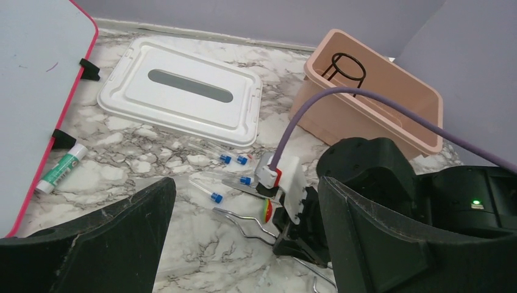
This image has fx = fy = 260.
[request] Say someone nudges the glue stick at pixel x=69, y=161 straight toward the middle of the picture. Would it slide right or left?
A: right
B: left
[reply] A
[request] If this photo were flipped upside down, would the white lid at pixel x=171, y=88 appear below the glue stick at pixel x=69, y=161?
A: no
B: yes
[reply] B
[request] If you edit the photo so the white lid at pixel x=171, y=88 and the glue stick at pixel x=69, y=161 trade places, would the white lid at pixel x=171, y=88 then be on the left or right of the glue stick at pixel x=69, y=161?
A: right
B: left
[reply] B
[request] If the white lid at pixel x=171, y=88 slid sideways at a constant speed, which way, right or left, would get it out of the photo sooner?
A: left
B: right
[reply] A
[request] Reading the photo row by row from the top, which of the glue stick at pixel x=69, y=161 or the white lid at pixel x=171, y=88 would you reach first?
A: the white lid
B: the glue stick
[reply] A
[request] From the camera's view, if a tape measure were pulled out from the metal tweezers at pixel x=225, y=213 to reach the gripper, which way would it extend, left or right?
A: right
B: left
[reply] A
